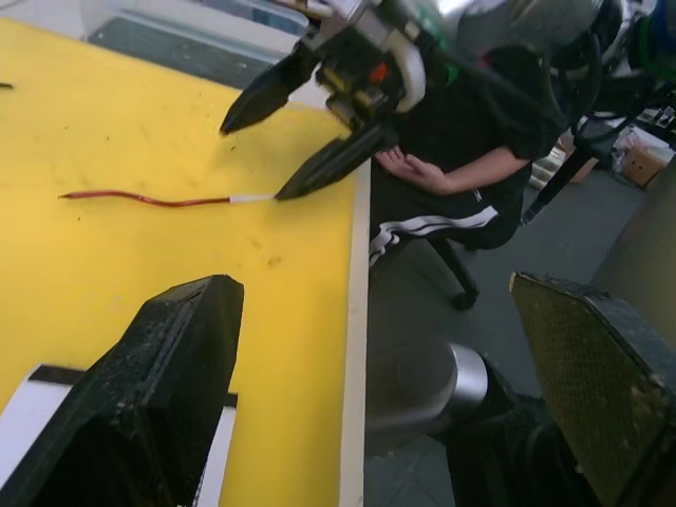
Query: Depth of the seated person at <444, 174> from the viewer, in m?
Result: 0.927 metres
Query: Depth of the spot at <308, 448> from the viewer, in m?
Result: 0.181 metres
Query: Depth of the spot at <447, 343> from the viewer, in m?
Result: 0.406 metres
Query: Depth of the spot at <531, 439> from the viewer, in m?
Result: 0.306 metres
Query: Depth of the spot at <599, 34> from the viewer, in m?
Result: 0.313 metres
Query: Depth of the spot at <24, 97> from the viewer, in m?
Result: 0.294 metres
